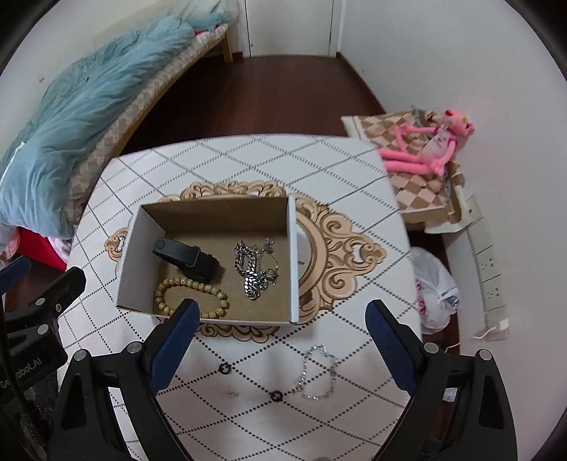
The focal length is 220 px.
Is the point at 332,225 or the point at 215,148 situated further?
the point at 215,148

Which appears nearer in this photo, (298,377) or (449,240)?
(298,377)

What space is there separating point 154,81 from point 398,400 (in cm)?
110.3

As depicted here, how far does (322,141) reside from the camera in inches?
13.57

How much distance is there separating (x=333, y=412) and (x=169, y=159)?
45.5 centimetres

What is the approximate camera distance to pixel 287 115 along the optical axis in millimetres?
1080

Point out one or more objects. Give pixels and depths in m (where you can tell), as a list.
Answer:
- bead bracelet [213,289]
- patterned table [213,167]: 0.324 m
- open box [135,241]: 0.202 m
- thin chain [317,372]
- band [184,257]

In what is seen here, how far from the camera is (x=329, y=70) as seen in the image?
141.7 cm

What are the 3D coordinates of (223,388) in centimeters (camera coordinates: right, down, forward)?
(-6.4, 16.2, 19.5)

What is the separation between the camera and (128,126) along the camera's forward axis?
0.492m

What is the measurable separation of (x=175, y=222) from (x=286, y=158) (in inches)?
7.56

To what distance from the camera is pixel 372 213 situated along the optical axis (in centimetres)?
28.3

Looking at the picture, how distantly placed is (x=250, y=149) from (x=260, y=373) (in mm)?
324

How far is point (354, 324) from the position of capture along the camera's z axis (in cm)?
22.4

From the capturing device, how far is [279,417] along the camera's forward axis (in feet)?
0.592

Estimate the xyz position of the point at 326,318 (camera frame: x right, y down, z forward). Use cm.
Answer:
(4.9, 8.5, 22.8)

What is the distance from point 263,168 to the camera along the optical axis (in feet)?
1.044

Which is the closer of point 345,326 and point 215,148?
point 345,326
